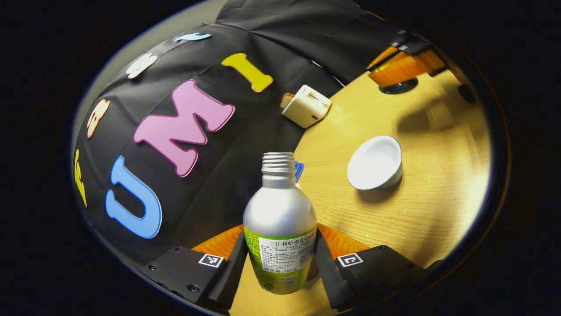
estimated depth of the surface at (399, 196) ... 12.4 cm
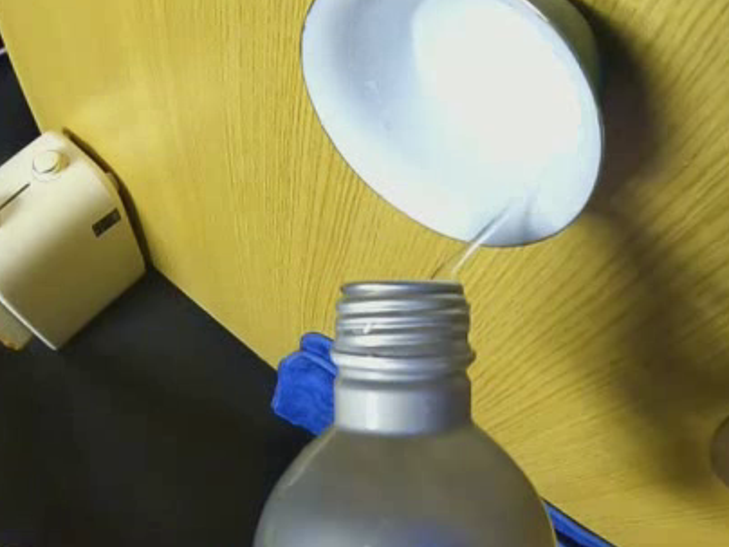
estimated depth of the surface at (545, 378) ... 27.0 cm
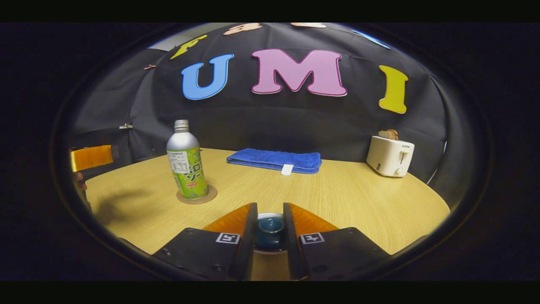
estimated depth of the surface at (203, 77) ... 41.3 cm
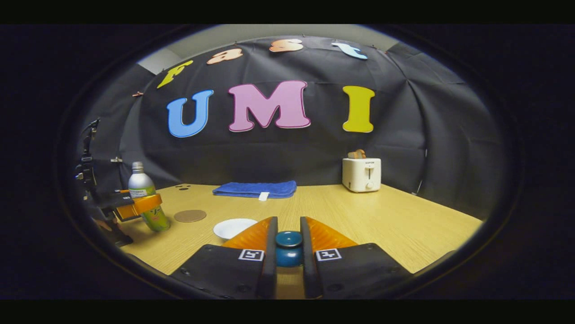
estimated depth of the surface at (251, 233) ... 10.2 cm
